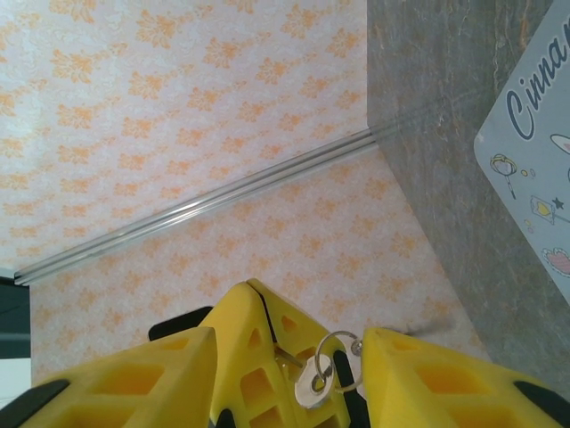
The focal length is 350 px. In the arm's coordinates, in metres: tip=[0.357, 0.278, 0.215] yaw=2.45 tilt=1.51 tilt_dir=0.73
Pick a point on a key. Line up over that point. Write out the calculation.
Key: at (312, 389)
Going straight down, the gripper lands: right of the picture
Error right in the picture ~ 0.027 m (measured parallel to the ground, though from here the point appears left of the landing spot)
Error up in the picture ~ -0.010 m
Picture right, in the arm's axes = (cos(yaw), sin(yaw)) = (cos(2.45), sin(2.45)) = (-0.770, 0.638)
Picture up, in the arm's axes = (-sin(yaw), cos(yaw)) = (-0.638, -0.770)
Move = error right * picture right + error up * picture up = 0.027 * (-0.770, 0.638) + (-0.010) * (-0.638, -0.770) = (-0.014, 0.025) m
Target = tip + move = (0.357, 0.278) + (-0.014, 0.025) = (0.343, 0.303) m
Length of the move = sqrt((-0.014)**2 + 0.025**2) = 0.029 m
Lined up already (within 0.02 m)? 0.029 >= 0.02, so no
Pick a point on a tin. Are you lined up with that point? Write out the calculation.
Tin: at (534, 169)
Going straight down, the gripper lands: right of the picture
Error right in the picture ~ 0.012 m (measured parallel to the ground, though from here the point appears left of the landing spot)
Error up in the picture ~ -0.081 m
Picture right, in the arm's axes = (cos(yaw), sin(yaw)) = (cos(2.45), sin(2.45)) = (-0.770, 0.638)
Picture up, in the arm's axes = (-sin(yaw), cos(yaw)) = (-0.638, -0.770)
Move = error right * picture right + error up * picture up = 0.012 * (-0.770, 0.638) + (-0.081) * (-0.638, -0.770) = (0.042, 0.070) m
Target = tip + move = (0.357, 0.278) + (0.042, 0.070) = (0.399, 0.348) m
Length of the move = sqrt(0.042**2 + 0.070**2) = 0.082 m
Lined up (within 0.02 m)? 0.082 >= 0.02, so no
